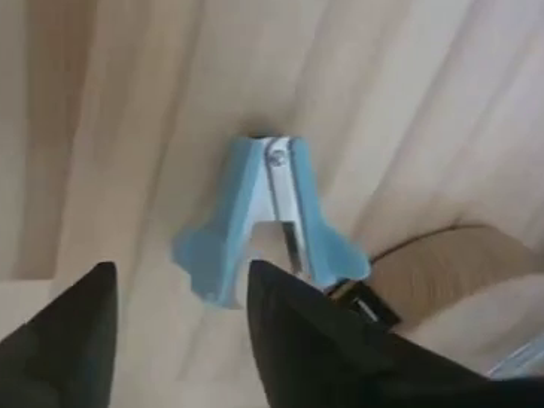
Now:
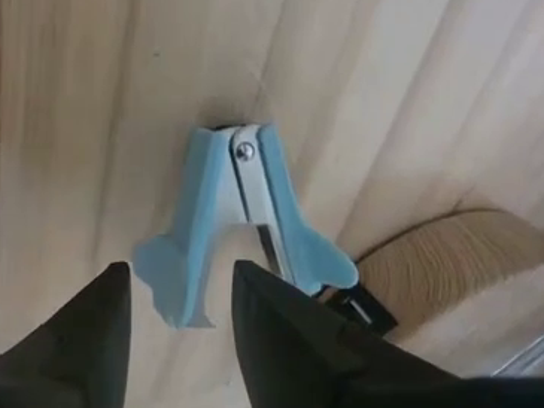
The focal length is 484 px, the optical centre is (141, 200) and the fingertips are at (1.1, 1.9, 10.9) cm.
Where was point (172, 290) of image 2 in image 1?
[210, 275]
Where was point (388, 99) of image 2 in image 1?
[399, 121]
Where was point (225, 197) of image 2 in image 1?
[259, 195]
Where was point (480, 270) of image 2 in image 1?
[475, 279]
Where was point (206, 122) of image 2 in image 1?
[246, 132]
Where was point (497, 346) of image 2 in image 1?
[488, 348]
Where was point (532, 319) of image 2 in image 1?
[519, 326]
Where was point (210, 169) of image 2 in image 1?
[250, 170]
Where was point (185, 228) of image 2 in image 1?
[225, 220]
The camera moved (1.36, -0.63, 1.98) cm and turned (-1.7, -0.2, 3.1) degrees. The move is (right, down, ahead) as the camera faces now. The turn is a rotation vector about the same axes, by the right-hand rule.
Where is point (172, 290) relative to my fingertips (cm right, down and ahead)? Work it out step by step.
Same point in image 1: (210, 275)
Lens distortion: small
With the camera's turn undone = (210, 275) rotated by (1.7, 0.2, -3.1) degrees = (215, 257)
Disparity in x = 215 − 172 = 43 px
Pixels from centre = 215 − 141 = 74 px
Depth = (focal length × move right − pixels from centre × move ahead) / disparity = (484 × 1.36 − 74 × 1.98) / 43 = (658.24 − 146.52) / 43 = 511.72 / 43 = 11.9 cm
Right of the camera = (x − centre x) × depth / focal length = (172 − 141) × 11.9 / 484 = 0.8 cm
Down from the camera = (y − centre y) × depth / focal length = (290 − 200) × 11.9 / 484 = 2.2 cm
From the fingertips = (right, down, depth) − fingertips = (0.8, 2.2, 11.9) − (1.1, 1.9, 10.9) = (-0.3, 0.3, 1.0) cm
Would closing now pinch that exact spot? maybe
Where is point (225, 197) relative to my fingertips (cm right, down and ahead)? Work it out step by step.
Same point in image 1: (259, 195)
Lens distortion: small
With the camera's turn undone = (259, 195) rotated by (1.7, 0.2, -3.1) degrees = (260, 174)
Disparity in x = 260 − 225 = 35 px
Pixels from centre = 260 − 141 = 119 px
Depth = (focal length × move right − pixels from centre × move ahead) / disparity = (484 × 1.36 − 119 × 1.98) / 35 = (658.24 − 235.62) / 35 = 422.62 / 35 = 12.1 cm
Right of the camera = (x − centre x) × depth / focal length = (225 − 141) × 12.1 / 484 = 2.1 cm
Down from the camera = (y − centre y) × depth / focal length = (197 − 200) × 12.1 / 484 = -0.1 cm
From the fingertips = (right, down, depth) − fingertips = (2.1, -0.1, 12.1) − (1.1, 1.9, 10.9) = (1.0, -2.0, 1.2) cm
Would closing now pinch that exact spot? no
